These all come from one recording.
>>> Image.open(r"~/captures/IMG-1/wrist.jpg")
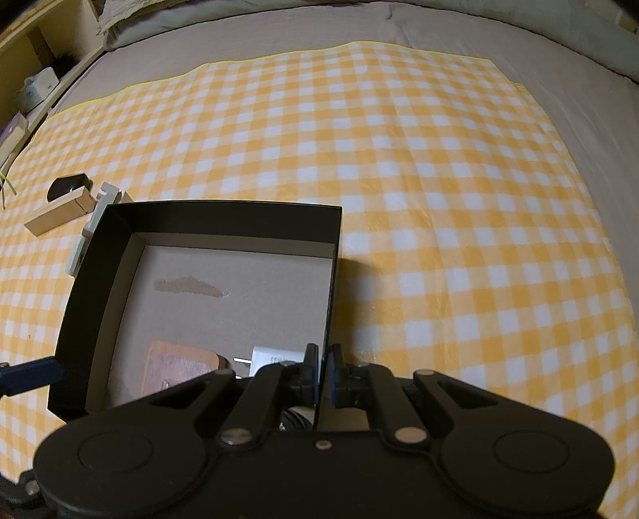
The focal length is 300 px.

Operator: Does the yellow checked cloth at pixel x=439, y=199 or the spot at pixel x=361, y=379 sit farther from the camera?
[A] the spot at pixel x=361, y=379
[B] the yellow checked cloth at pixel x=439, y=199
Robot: B
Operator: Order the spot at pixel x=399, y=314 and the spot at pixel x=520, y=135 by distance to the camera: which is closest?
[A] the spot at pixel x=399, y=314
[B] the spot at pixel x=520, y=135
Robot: A
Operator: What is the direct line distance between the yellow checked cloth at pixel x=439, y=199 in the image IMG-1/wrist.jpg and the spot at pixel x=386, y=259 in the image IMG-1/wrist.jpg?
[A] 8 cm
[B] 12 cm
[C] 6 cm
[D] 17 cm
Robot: A
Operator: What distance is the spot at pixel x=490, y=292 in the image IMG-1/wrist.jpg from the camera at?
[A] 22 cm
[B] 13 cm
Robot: A
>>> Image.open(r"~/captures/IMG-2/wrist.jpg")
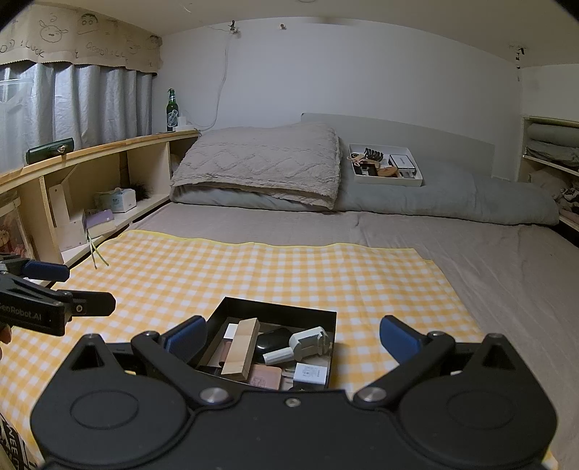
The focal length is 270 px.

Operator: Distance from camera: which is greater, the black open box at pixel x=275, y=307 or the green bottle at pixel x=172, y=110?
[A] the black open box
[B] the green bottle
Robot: B
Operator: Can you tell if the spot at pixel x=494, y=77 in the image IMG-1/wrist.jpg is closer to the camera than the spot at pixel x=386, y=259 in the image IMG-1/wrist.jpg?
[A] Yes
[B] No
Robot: B
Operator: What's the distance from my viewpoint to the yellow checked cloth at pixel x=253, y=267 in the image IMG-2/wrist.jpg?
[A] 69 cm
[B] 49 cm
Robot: A
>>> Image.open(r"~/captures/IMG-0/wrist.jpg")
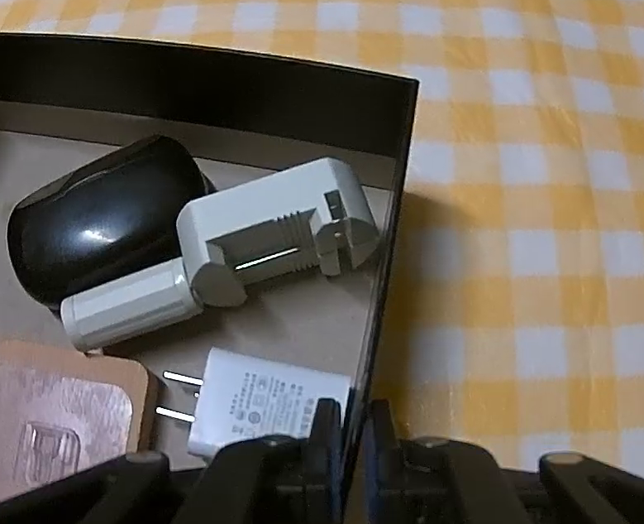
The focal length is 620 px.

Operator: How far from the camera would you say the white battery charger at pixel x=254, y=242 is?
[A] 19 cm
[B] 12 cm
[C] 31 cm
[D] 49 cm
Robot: A
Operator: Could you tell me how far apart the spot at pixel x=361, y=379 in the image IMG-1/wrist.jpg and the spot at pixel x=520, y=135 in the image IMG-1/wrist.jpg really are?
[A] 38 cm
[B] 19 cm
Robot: A
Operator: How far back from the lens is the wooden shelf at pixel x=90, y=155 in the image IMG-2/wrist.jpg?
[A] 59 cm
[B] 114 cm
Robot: A
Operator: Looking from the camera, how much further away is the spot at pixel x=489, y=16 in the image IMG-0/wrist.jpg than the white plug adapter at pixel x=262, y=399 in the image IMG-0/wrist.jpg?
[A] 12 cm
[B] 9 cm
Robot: B
